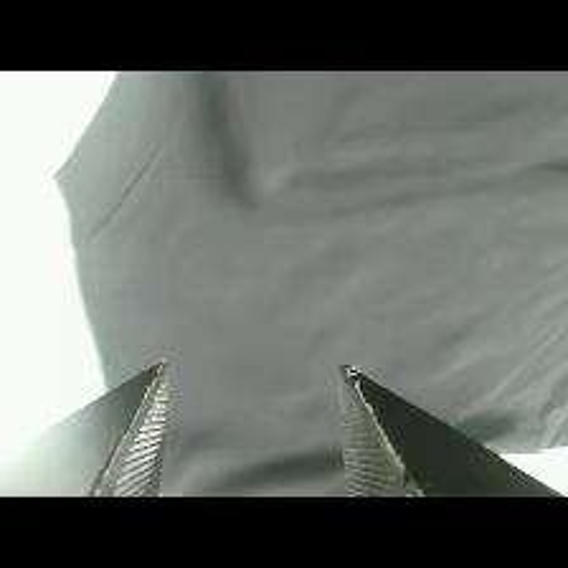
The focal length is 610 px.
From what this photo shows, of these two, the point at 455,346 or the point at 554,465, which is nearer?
the point at 455,346

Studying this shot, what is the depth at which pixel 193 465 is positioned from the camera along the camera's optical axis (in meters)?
0.330

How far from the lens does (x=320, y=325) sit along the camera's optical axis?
30.1 centimetres

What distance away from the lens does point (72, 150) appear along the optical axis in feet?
0.675

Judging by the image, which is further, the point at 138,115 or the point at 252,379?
the point at 252,379

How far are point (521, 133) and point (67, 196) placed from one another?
199 mm

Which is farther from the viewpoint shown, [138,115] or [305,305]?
[305,305]

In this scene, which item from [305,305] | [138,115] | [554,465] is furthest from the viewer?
[554,465]

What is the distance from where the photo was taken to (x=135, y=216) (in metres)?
0.229

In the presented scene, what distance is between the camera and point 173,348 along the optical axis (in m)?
0.275

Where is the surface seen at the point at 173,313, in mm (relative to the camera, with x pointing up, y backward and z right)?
(-8, -263, -39)

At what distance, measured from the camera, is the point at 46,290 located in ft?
0.772

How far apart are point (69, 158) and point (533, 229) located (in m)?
0.233

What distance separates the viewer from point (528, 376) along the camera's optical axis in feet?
1.299

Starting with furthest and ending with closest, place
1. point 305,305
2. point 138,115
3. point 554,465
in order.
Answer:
point 554,465, point 305,305, point 138,115

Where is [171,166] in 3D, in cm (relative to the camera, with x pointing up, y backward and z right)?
(4.7, -22.2, -3.4)

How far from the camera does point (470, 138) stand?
267 millimetres

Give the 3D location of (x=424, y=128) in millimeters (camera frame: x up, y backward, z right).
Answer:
(70, -255, 67)

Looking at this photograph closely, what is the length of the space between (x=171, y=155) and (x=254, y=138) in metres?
0.032

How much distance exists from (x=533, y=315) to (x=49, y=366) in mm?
271

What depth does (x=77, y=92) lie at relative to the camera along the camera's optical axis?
0.195 m

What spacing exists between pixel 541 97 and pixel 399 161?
71 millimetres

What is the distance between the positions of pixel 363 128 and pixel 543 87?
8.7 cm
